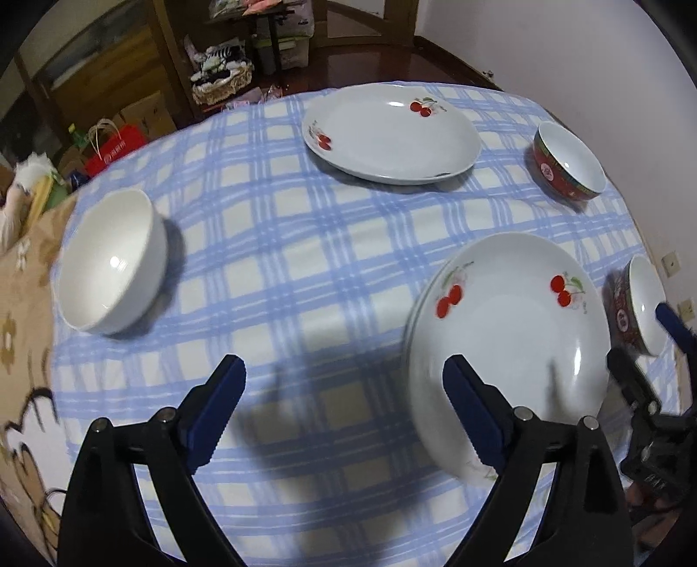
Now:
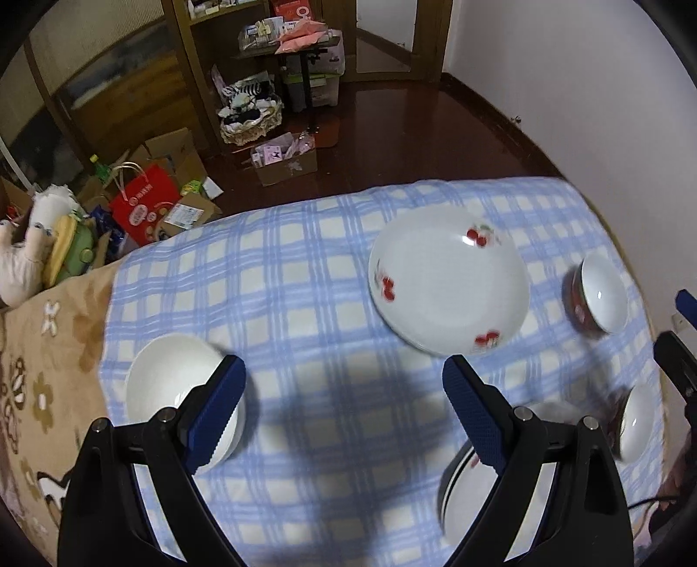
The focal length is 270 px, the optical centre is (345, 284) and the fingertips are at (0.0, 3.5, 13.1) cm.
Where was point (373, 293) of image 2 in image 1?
[307, 142]
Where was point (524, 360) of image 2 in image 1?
[487, 202]
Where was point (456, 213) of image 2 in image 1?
[398, 91]
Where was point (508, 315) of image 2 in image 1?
[458, 161]
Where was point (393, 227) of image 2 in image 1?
[330, 98]
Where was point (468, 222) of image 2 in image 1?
[410, 96]
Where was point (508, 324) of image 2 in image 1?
[458, 166]
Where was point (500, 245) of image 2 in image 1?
[445, 112]
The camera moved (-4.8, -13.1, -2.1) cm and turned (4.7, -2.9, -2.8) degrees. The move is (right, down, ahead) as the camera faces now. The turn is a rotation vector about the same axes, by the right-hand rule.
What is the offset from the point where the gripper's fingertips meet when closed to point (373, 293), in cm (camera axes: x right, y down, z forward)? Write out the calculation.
Match in image 1: (307, 142)
Lens distortion: too large to triangulate
Depth by eye ≈ 26.2 cm
Right of the camera = (x - centre x) × depth / focal length = (373 - 345) × 26.2 / 270 = 2.7 cm
Down from the camera = (y - centre y) × depth / focal length = (293 - 284) × 26.2 / 270 = 0.9 cm
Offset = (right, down, depth) - fingertips = (2.7, 0.9, 26.2) - (0.0, 3.5, 13.1) = (2.7, -2.6, 13.1) cm
Is that point where the fingertips would close? no
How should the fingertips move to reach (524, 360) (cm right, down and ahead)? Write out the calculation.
Match in image 1: (487, 202)
Lens distortion: too large to triangulate
Depth by eye ≈ 22.6 cm
Right of the camera ≈ 18.7 cm
Down from the camera ≈ 7.9 cm
Offset = (right, down, depth) - fingertips = (18.7, 7.9, 22.6) - (0.0, 3.5, 13.1) = (18.7, 4.4, 9.5) cm
Is that point where the fingertips would close? no
